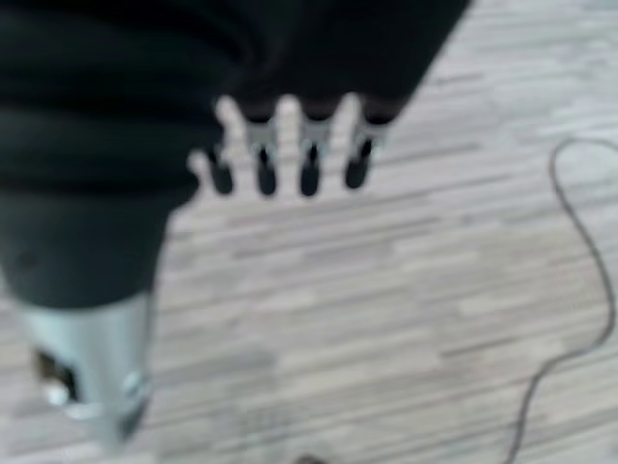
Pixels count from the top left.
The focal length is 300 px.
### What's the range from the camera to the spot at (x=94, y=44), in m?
0.087 m

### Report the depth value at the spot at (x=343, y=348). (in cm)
61.2 cm

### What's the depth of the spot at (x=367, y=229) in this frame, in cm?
72.2 cm

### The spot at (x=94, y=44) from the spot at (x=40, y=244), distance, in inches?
3.2 in

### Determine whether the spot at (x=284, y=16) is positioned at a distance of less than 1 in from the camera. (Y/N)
N

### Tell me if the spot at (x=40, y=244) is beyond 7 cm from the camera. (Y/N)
Y

